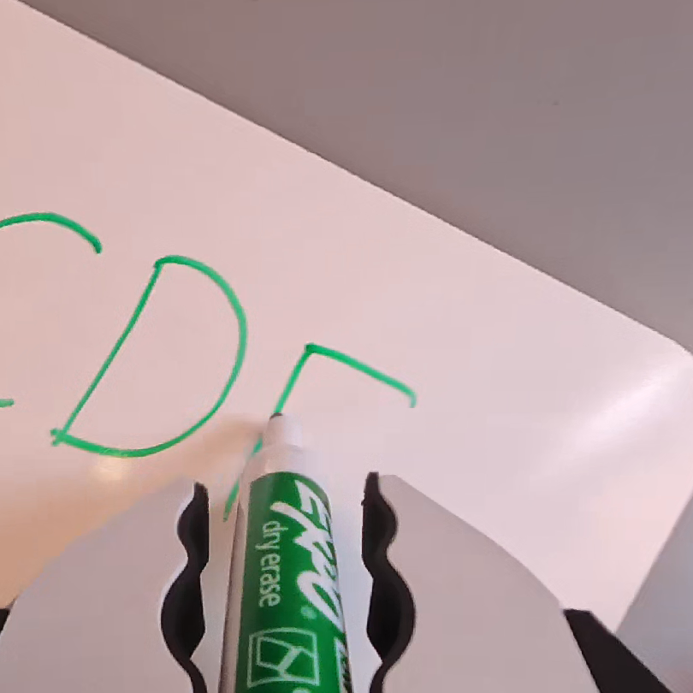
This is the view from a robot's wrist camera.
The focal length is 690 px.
I'd like the distance from the camera to point (x=494, y=516). Round it. Use a full sentence.
Point (x=494, y=516) has a depth from the camera of 16 cm.

Tell me if point (x=493, y=124) is nearer to the camera than 10 cm. True or false?
False

What distance is point (x=112, y=317) from the camera at? Round it. Use a full sentence.
From the viewpoint of this photo, point (x=112, y=317) is 17 cm away.

